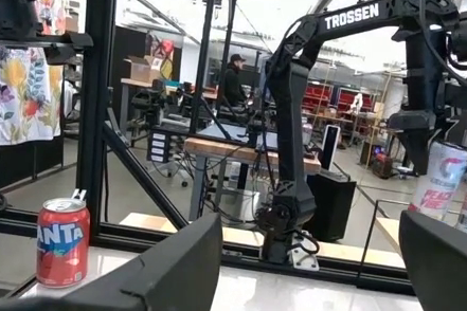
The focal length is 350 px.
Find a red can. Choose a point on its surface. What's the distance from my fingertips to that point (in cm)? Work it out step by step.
Where the fingertips would meet: at (313, 231), depth ≈ 10.9 cm
Red can: at (63, 244), depth ≈ 47.3 cm
Ahead = object depth - fingertip depth = 47.3 - 10.9 = 36.4 cm
Right of the fingertips ≈ -31.2 cm
Down from the fingertips ≈ 8.1 cm
Straight-line distance = √(ahead² + right² + down²) = √(36.4² + (-31.2)² + 8.1²) = 48.6 cm
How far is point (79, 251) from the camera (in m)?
0.497
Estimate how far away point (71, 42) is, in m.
0.538
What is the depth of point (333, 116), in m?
4.630
